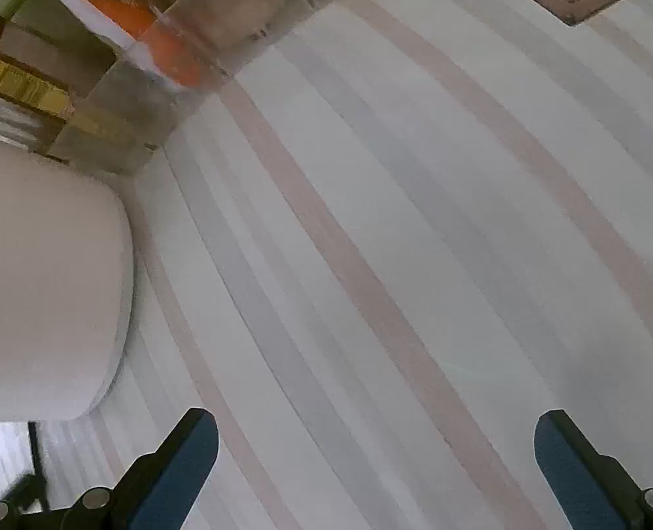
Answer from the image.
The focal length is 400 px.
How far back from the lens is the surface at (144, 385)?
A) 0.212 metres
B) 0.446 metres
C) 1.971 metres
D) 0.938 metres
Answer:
A
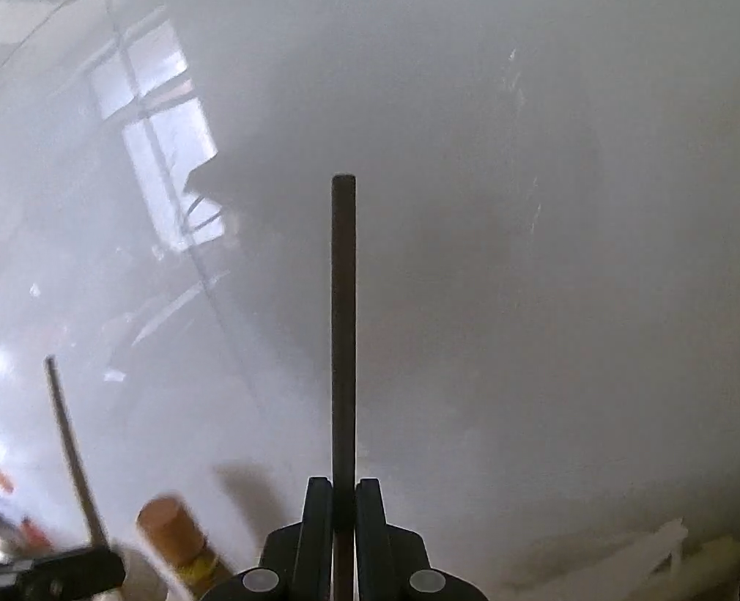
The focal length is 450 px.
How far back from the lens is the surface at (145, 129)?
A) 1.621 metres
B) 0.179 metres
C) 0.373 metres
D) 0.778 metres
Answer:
B
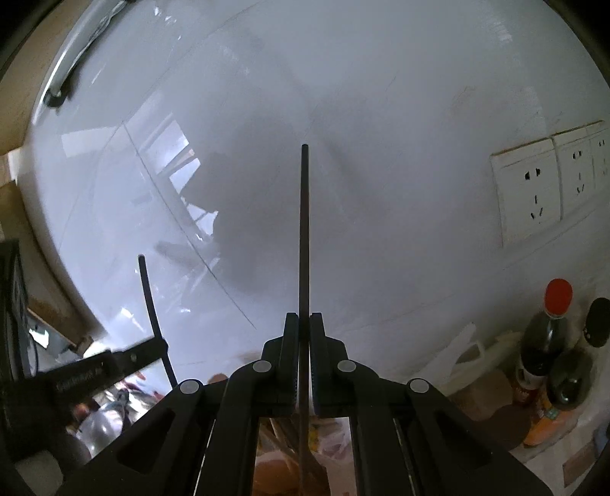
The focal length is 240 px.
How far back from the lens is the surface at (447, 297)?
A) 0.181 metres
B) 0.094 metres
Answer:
A
